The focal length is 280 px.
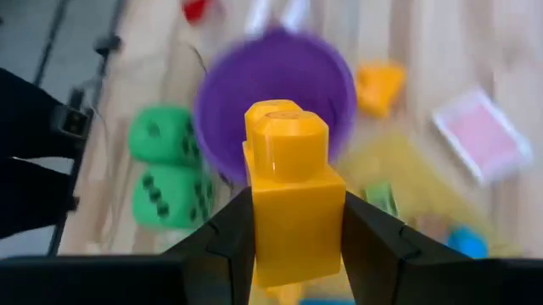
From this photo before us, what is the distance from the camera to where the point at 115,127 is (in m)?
0.488

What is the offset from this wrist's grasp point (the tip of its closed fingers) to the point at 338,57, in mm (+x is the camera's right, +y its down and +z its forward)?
(55, -114, 162)

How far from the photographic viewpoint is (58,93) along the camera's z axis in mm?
1737

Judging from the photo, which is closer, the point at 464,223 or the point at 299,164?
the point at 299,164

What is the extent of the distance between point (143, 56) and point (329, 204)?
52.7cm

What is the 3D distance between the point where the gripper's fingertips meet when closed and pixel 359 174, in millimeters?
282

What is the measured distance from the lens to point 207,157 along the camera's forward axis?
28.1cm

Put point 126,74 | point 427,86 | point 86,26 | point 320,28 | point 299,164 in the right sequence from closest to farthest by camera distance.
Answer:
1. point 299,164
2. point 427,86
3. point 320,28
4. point 126,74
5. point 86,26

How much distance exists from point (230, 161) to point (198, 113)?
2.50 inches

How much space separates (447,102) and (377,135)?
0.328ft

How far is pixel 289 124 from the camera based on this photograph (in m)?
0.091

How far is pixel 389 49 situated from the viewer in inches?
15.75

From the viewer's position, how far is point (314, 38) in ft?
0.922

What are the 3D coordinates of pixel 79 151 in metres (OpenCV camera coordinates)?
(-0.348, -0.006, 0.497)

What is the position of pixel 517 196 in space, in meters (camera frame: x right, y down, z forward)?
(0.288, 0.050, 0.323)

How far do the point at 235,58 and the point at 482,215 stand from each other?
344 millimetres

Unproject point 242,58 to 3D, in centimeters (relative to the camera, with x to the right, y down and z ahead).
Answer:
(-3.4, -11.0, 31.6)

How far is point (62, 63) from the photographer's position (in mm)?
1786

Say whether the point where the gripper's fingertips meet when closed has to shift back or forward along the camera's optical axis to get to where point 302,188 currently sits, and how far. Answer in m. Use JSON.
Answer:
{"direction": "back", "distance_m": 0.018}

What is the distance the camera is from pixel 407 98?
37.8cm

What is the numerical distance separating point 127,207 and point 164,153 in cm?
15.6

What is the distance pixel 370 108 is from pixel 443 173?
12.2 centimetres

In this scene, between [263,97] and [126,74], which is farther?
[126,74]

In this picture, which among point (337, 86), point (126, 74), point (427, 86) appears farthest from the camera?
point (126, 74)

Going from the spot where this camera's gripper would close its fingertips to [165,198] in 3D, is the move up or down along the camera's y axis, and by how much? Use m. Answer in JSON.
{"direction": "down", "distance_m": 0.036}

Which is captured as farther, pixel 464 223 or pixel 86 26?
pixel 86 26

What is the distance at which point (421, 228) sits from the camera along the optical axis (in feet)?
1.103
